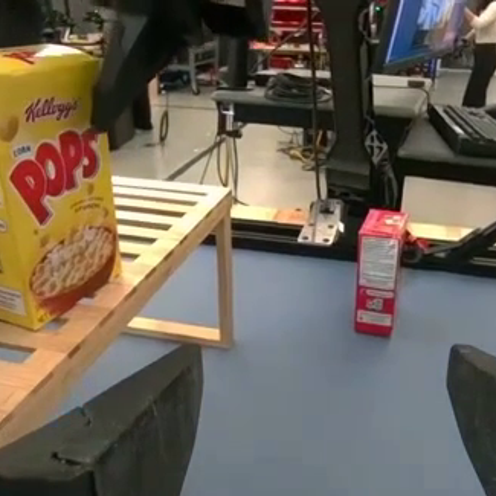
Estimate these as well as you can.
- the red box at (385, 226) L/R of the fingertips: Right.
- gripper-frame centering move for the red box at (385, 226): Right by 9 centimeters, down by 7 centimeters.
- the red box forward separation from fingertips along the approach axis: 39 centimeters.
